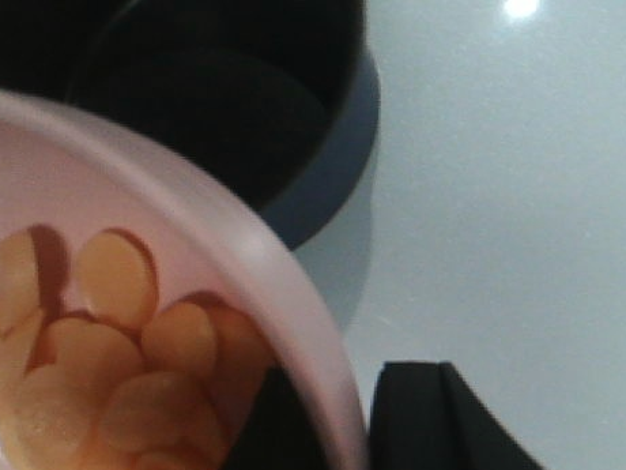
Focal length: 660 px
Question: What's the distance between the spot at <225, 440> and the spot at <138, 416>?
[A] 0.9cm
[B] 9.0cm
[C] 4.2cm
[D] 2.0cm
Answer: D

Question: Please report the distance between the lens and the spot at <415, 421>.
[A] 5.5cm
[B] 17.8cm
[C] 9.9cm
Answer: C

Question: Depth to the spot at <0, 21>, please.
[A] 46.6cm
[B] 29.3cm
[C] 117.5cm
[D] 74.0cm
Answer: B

